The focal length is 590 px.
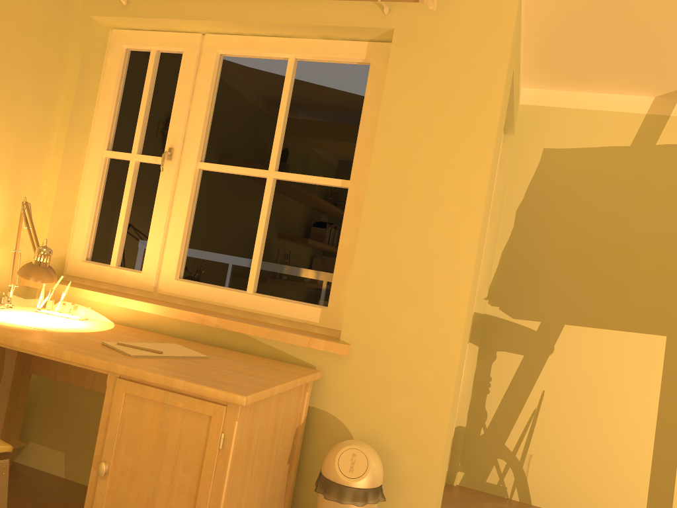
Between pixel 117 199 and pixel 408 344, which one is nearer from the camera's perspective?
pixel 408 344

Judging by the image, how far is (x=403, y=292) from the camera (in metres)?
2.23

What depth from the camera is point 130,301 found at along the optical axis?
2.52 meters

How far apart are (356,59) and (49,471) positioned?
2.27 meters

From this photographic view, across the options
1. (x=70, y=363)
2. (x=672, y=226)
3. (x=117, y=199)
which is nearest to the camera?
(x=70, y=363)

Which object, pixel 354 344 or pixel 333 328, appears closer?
pixel 354 344

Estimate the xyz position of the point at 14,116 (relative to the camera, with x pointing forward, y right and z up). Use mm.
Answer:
(2529, -1399, 595)

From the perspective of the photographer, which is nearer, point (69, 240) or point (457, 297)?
point (457, 297)

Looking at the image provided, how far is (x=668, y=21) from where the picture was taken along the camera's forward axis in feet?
8.19

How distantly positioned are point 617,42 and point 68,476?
320 centimetres

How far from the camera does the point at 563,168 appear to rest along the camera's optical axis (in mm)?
3436

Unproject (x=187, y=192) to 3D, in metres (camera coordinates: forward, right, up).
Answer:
(2.69, -0.69, 0.28)

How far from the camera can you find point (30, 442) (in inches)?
105

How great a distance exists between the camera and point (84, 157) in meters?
2.89

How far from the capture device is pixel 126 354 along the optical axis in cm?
190

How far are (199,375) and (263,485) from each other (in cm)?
48

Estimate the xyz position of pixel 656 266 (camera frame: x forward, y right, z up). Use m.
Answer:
(3.25, 1.76, -0.07)

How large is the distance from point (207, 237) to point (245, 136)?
49cm

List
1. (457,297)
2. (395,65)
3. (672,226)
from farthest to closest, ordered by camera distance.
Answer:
(672,226) > (395,65) > (457,297)

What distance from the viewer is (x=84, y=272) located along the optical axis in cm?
281

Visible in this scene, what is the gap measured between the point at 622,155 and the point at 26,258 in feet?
10.4

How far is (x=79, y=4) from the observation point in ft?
9.11

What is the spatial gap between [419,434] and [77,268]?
1790 millimetres
